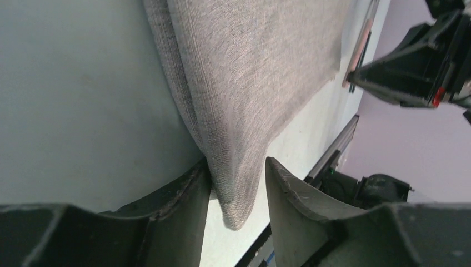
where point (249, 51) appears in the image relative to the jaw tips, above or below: above
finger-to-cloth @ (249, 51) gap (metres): 0.069
